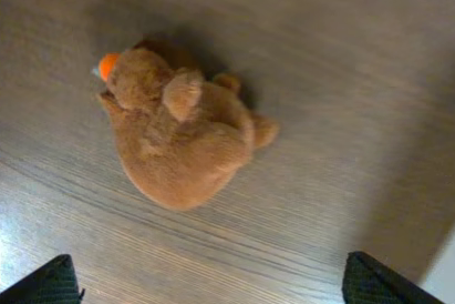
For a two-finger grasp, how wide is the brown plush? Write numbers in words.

eleven centimetres

